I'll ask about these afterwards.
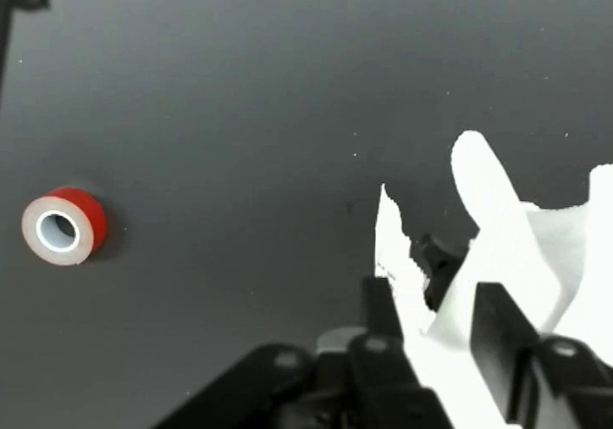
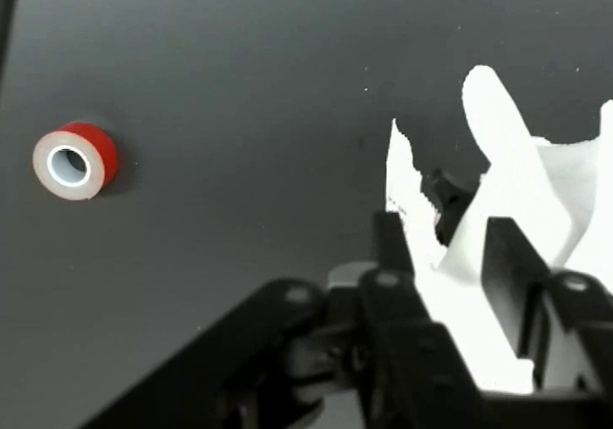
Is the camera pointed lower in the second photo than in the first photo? Yes.
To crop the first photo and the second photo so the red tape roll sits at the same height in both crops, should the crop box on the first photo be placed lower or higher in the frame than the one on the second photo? Lower.
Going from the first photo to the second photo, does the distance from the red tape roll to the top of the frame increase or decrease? Decrease.
